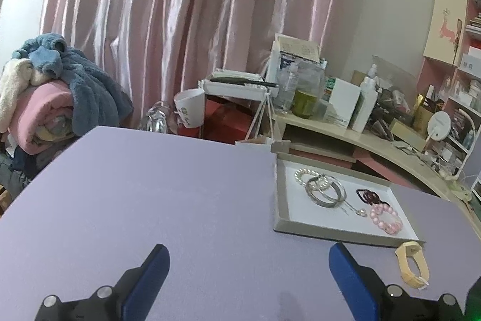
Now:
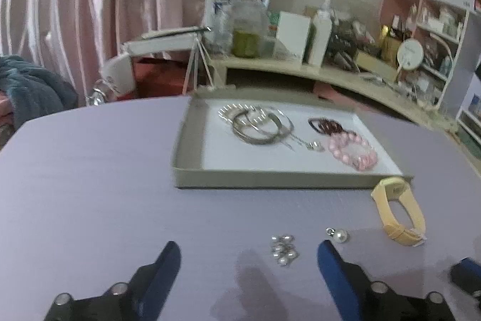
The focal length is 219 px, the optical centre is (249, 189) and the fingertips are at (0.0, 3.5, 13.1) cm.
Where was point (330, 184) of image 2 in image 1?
[369, 241]
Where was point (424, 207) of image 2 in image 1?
[430, 264]
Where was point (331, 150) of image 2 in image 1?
[371, 217]
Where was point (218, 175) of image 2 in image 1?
[298, 226]
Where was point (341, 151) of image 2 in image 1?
[378, 218]
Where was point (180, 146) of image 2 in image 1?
[276, 200]
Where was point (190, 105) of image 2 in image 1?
[276, 164]
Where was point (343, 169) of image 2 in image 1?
[378, 232]
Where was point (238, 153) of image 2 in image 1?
[310, 211]
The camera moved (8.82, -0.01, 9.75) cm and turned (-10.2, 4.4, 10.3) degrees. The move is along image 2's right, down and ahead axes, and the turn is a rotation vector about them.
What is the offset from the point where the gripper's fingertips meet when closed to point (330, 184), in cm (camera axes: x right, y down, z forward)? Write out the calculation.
In image 1: (369, 241)
Lens distortion: too large to triangulate
Depth ≈ 22.6 cm
Right of the camera ≈ 8.7 cm
Down from the camera ≈ -0.6 cm
Offset = (right, down, depth) − fingertips = (8.7, -0.6, 22.6) − (0.0, 3.5, 13.1) = (8.7, -4.1, 9.5) cm
Between the fingers? no
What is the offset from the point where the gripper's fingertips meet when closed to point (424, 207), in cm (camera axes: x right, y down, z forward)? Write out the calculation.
In image 1: (430, 264)
Lens distortion: too large to triangulate
Depth ≈ 23.7 cm
Right of the camera ≈ 24.8 cm
Down from the camera ≈ 2.5 cm
Offset = (right, down, depth) − fingertips = (24.8, 2.5, 23.7) − (0.0, 3.5, 13.1) = (24.8, -1.0, 10.6) cm
Between the fingers? no
